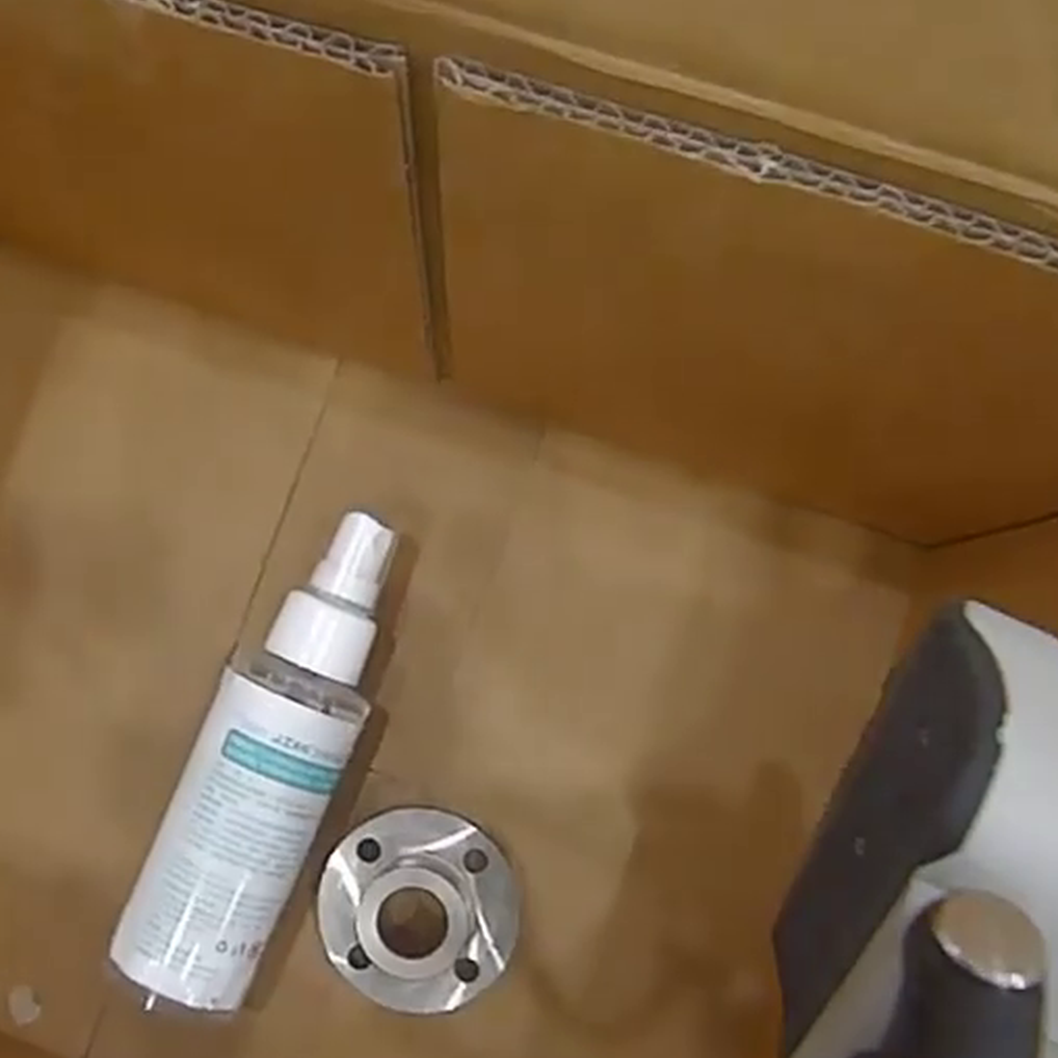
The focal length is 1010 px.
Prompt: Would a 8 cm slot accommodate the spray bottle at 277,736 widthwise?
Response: Yes

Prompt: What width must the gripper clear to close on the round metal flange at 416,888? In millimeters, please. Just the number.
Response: 53

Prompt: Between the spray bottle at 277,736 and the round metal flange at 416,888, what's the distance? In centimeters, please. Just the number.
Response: 5.8

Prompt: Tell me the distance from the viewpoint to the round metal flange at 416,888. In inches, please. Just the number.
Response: 10.4

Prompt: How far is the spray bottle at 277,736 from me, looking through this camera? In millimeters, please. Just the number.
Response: 243

